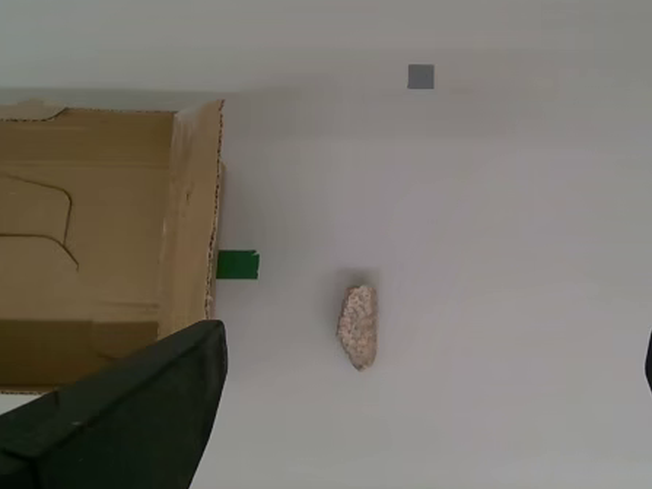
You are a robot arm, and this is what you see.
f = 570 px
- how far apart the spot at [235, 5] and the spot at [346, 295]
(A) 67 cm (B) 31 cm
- (B) 31 cm
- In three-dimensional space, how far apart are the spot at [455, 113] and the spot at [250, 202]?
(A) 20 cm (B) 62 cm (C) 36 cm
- (A) 20 cm
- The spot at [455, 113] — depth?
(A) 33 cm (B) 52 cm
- (B) 52 cm
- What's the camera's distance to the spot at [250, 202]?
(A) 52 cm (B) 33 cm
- (A) 52 cm
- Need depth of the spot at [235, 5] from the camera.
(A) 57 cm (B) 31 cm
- (A) 57 cm
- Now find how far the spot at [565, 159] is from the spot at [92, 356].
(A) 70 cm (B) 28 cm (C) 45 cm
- (C) 45 cm
